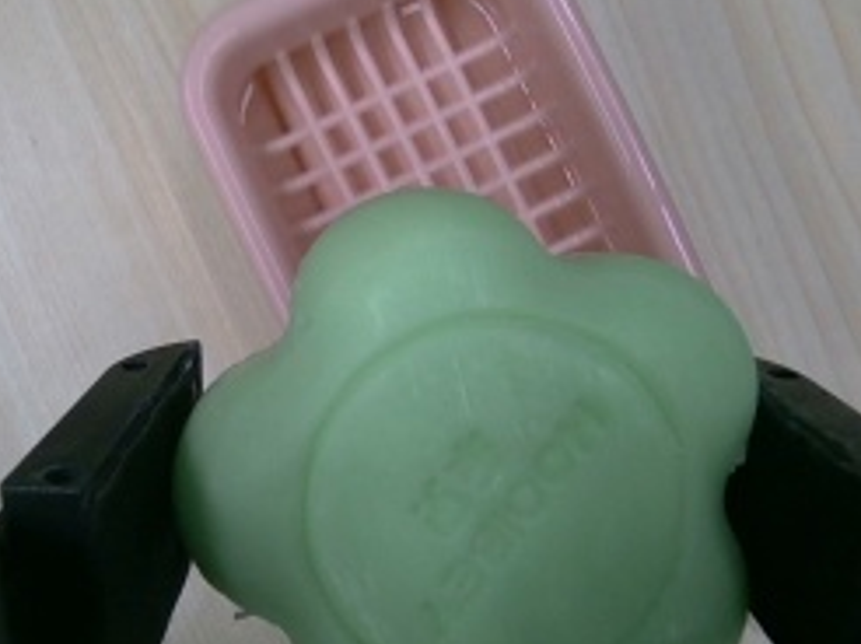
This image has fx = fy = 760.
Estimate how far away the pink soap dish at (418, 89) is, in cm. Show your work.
Physical size ~ 8.4 cm
Edges: (246, 236), (606, 73)
Apparent size = sqrt((606 - 246)**2 + (236 - 73)**2) = 395 px
Distance = focal length * physical size / apparent size = 760 * 8.4 / 395 = 16.2 cm
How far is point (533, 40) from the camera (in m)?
0.164
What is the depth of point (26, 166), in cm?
18.9
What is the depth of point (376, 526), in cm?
7.1
